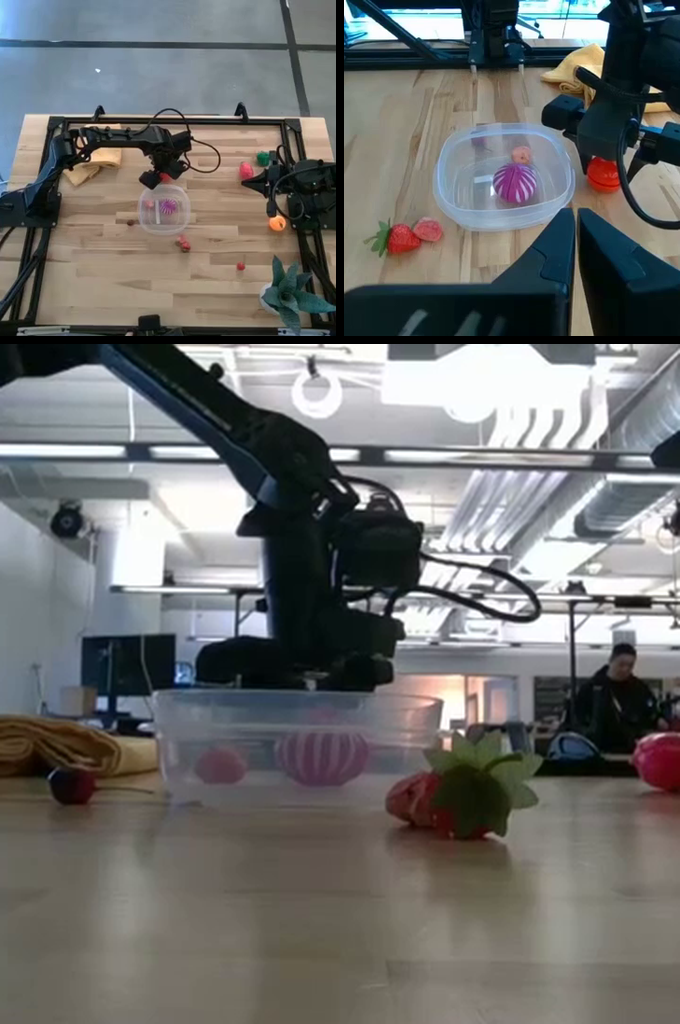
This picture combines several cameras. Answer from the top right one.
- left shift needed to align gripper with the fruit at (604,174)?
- No.
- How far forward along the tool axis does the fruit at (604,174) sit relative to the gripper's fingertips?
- Approx. 11.5 inches.
